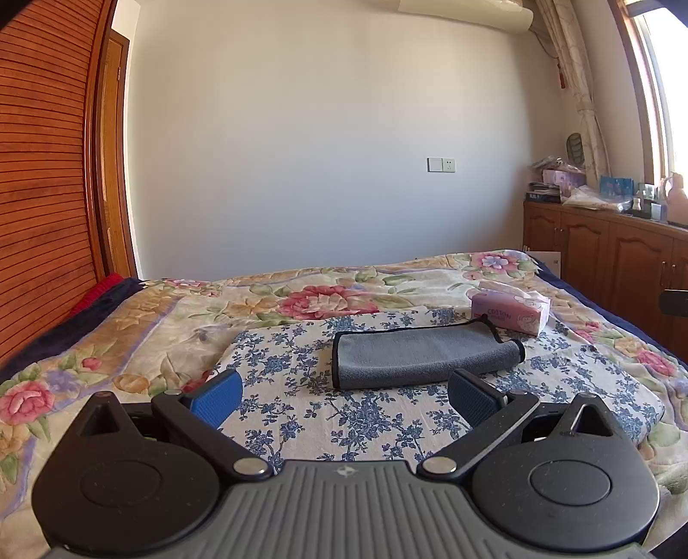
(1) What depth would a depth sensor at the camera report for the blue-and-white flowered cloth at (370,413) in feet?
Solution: The depth is 1.3 feet.
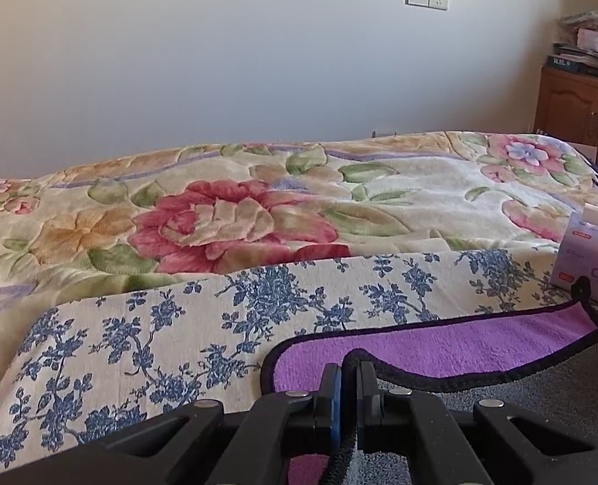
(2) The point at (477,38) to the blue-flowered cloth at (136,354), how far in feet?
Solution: Approximately 5.5 feet.
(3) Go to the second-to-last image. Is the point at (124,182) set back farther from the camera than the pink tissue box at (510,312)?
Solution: yes
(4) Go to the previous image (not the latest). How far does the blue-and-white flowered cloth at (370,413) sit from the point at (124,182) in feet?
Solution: 6.6 feet or so.
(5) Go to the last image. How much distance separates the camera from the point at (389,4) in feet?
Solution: The camera is 4.4 feet from the point at (389,4).
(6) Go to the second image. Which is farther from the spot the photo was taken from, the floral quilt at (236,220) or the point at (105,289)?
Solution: It would be the floral quilt at (236,220).
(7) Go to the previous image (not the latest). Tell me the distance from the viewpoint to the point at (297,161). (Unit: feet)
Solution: Roughly 5.5 feet from the viewpoint.
